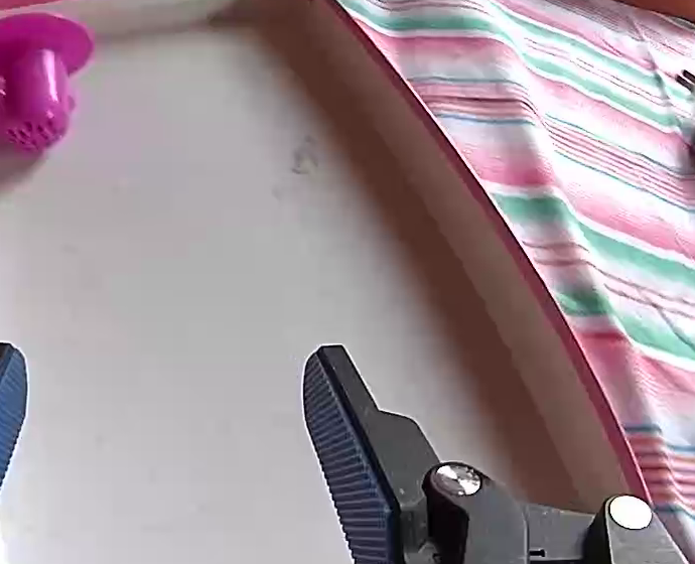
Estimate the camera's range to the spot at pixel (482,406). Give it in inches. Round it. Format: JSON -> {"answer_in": 8}
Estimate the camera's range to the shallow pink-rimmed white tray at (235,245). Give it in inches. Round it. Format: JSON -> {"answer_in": 9}
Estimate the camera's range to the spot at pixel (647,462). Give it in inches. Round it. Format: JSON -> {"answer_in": 8}
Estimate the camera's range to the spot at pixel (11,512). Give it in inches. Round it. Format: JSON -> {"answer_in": 6}
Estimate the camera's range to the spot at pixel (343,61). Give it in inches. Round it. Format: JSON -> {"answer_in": 11}
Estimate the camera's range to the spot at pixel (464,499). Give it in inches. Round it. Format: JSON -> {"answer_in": 3}
